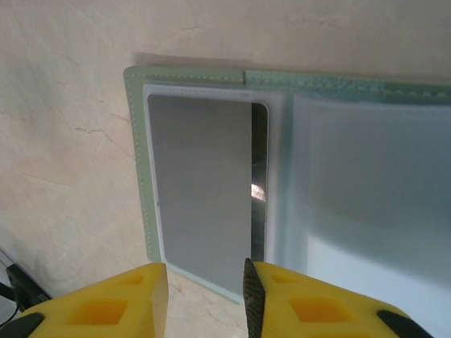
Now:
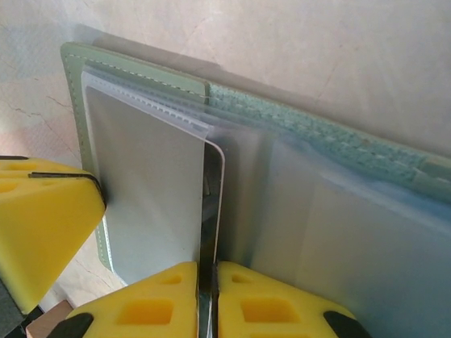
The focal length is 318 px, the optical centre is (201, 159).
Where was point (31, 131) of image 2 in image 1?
[89, 145]
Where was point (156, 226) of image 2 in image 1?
[217, 203]
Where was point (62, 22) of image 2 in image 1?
[134, 55]
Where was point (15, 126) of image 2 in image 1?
[72, 143]
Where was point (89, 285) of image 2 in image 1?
hidden
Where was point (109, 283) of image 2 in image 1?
hidden
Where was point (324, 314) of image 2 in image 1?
on the gripper
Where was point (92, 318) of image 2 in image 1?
on the gripper
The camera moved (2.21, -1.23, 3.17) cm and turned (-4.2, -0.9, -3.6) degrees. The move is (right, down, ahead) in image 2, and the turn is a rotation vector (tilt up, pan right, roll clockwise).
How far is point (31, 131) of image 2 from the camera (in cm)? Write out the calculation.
Match in image 1: (89, 145)
Lens distortion: small
With the camera's turn undone = (89, 145) rotated by (4.2, 0.9, 3.6) degrees = (96, 115)
Parallax in x = 96 - 31 = 65 px
Pixels from centre = 96 - 201 = -105 px
Depth = (focal length · move right - pixels from centre · move ahead) / parallax = (318 · 2.21 - (-105) · 3.17) / 65 = (702.78 - (-332.85)) / 65 = 1035.63 / 65 = 15.9 cm
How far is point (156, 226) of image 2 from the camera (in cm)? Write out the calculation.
Match in image 1: (217, 203)
Lens distortion: small
With the camera's turn undone = (217, 203) rotated by (4.2, 0.9, 3.6) degrees = (220, 181)
Parallax in x = 220 - 156 = 64 px
Pixels from centre = 220 - 201 = 19 px
Depth = (focal length · move right - pixels from centre · move ahead) / parallax = (318 · 2.21 - 19 · 3.17) / 64 = (702.78 - 60.23) / 64 = 642.55 / 64 = 10.0 cm
